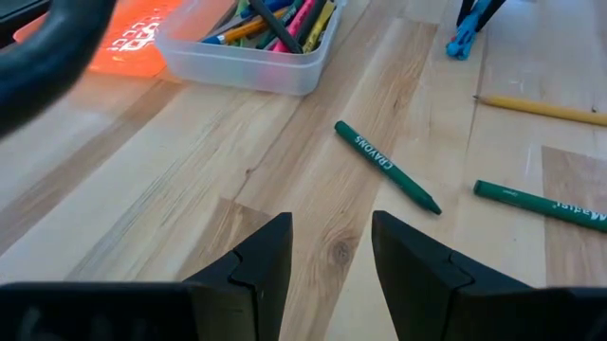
Would lining up on the green crayon at <357, 141> mean heading right? Answer yes or no.
=> yes
How far away does the green crayon at <357, 141> sit from the point where this was shot?
=> 20.1 cm
